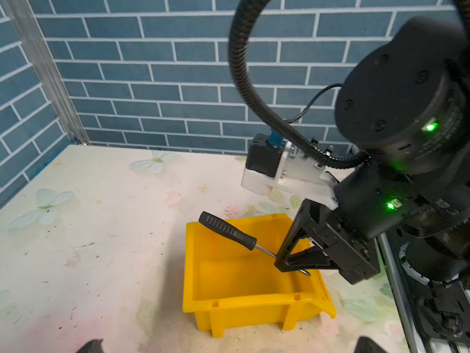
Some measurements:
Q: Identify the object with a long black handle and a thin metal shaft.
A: It is a screwdriver.
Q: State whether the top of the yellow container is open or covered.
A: Open
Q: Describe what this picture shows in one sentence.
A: A black robot arm with a gripper reaches over a yellow bin and a black-handled screwdriver on a floral-patterned surface, in front of a blue tiled wall.
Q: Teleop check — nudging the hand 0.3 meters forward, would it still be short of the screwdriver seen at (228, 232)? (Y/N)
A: N
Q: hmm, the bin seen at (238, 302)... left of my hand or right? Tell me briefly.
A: That's right.
